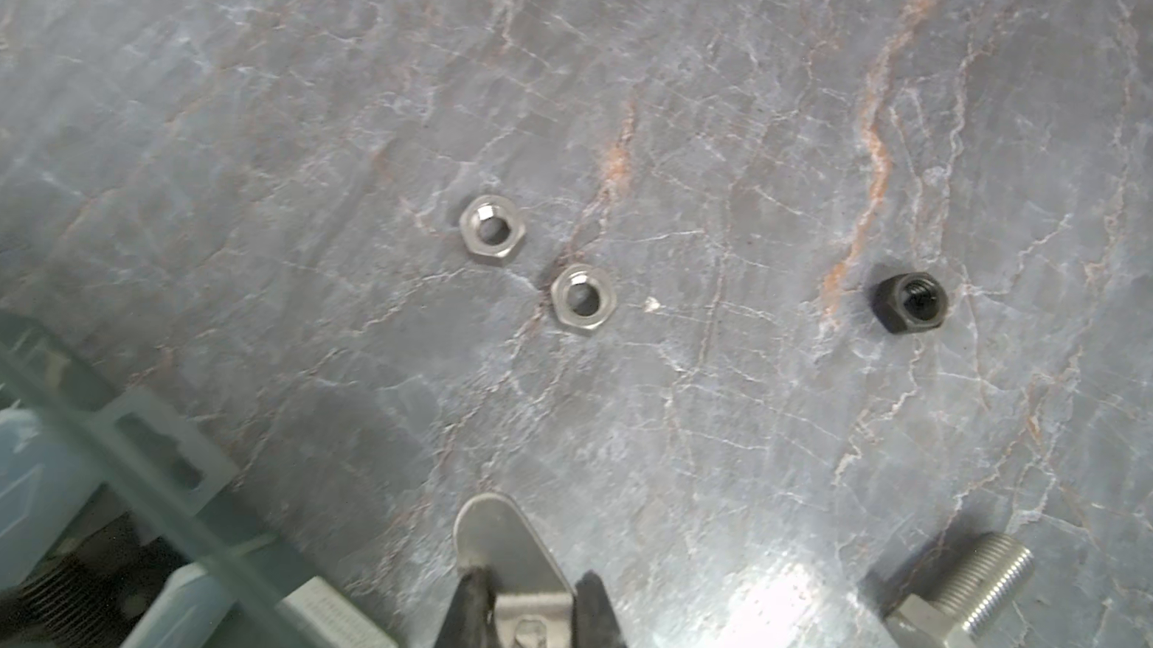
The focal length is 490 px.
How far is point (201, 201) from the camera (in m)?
0.205
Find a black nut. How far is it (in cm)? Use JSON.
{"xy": [911, 300], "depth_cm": 19.3}
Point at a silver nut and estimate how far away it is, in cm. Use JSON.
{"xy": [582, 291], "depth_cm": 19.9}
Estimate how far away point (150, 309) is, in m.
0.196
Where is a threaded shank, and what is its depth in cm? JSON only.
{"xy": [990, 573], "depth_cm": 16.5}
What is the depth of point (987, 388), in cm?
19.2
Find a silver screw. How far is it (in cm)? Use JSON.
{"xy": [936, 629], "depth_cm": 15.6}
